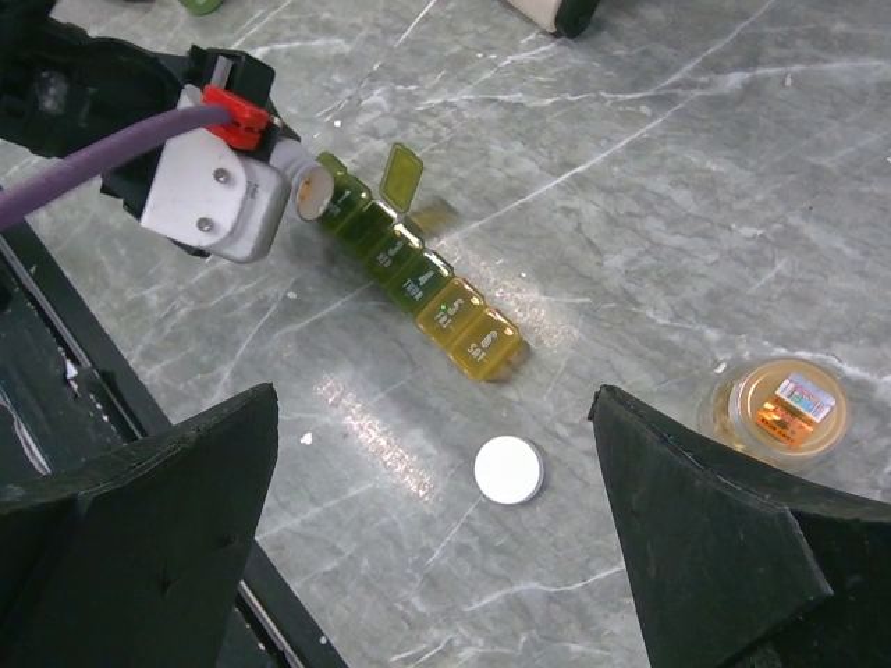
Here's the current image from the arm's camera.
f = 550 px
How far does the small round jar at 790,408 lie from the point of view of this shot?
20.9 centimeters

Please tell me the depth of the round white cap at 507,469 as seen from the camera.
31.8 centimeters

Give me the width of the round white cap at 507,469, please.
4.1 centimeters

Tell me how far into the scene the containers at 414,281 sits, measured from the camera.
34.9 centimeters

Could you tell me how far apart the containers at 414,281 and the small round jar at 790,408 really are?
21.8 centimeters

